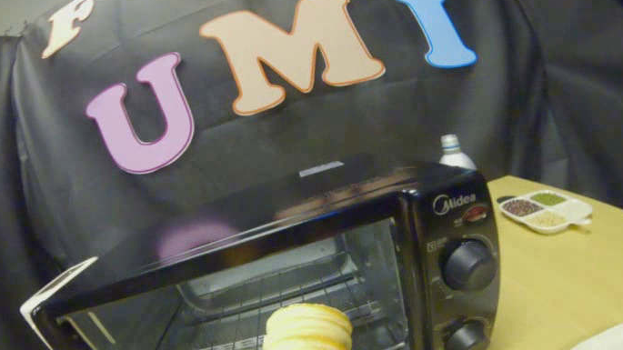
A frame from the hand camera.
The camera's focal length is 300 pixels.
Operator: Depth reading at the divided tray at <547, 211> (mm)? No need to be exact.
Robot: 418
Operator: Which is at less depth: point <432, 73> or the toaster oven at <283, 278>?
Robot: toaster oven at <283, 278>
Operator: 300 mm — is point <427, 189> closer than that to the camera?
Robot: yes
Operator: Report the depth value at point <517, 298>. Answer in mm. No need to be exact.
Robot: 265
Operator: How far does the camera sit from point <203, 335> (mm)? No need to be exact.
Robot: 292
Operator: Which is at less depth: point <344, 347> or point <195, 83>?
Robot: point <344, 347>
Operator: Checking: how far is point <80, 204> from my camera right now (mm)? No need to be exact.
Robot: 639
